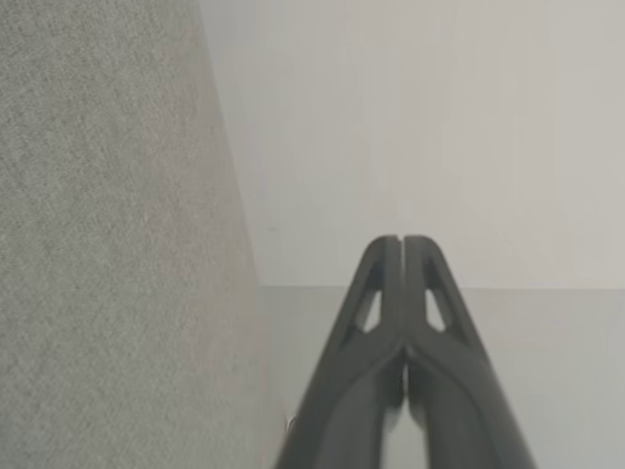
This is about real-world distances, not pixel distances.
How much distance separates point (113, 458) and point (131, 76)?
0.159 metres

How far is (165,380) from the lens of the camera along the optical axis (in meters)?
0.315

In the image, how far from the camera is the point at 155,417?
12.09 inches

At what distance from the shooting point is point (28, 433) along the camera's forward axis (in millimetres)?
217

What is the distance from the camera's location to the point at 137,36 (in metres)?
0.271

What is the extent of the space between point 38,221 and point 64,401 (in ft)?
0.223

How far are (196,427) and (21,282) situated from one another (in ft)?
0.593

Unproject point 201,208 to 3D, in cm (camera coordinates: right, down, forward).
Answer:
(-6.4, -1.6, 36.4)

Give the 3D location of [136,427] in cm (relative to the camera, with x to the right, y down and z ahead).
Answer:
(-7.6, 8.3, 28.8)

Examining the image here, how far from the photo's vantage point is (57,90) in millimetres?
216

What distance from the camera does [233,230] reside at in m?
0.453

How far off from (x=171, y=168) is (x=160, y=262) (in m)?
0.048

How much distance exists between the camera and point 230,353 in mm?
428

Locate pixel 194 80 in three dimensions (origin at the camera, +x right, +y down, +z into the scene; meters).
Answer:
(-0.069, -0.091, 0.354)

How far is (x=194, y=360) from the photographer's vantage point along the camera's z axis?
0.353 m

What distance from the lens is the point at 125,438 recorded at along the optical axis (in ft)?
0.913
